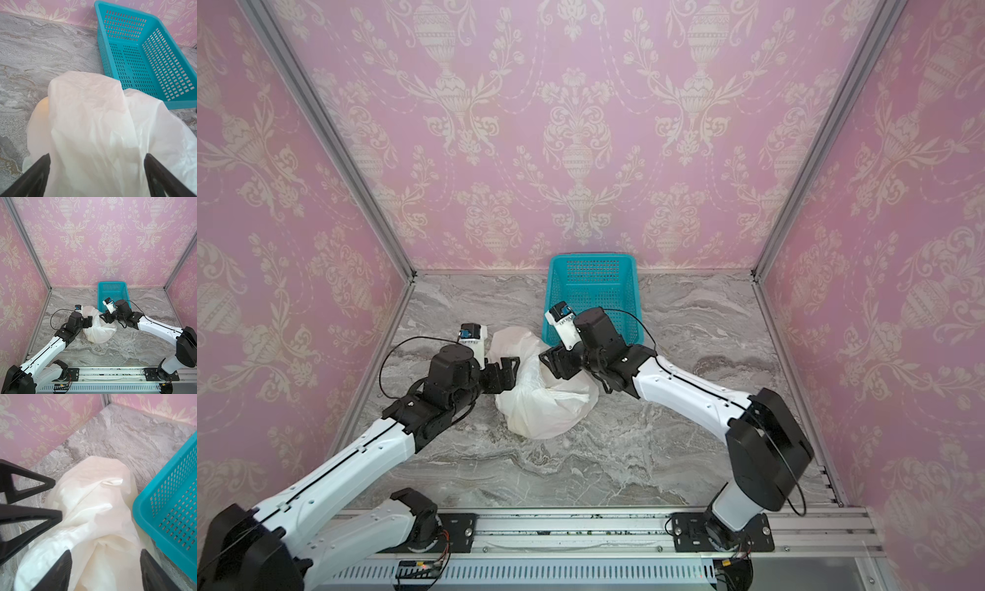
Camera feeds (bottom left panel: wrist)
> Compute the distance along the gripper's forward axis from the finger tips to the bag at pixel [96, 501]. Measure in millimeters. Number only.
59
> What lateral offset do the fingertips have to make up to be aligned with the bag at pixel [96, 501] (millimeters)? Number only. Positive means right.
-9
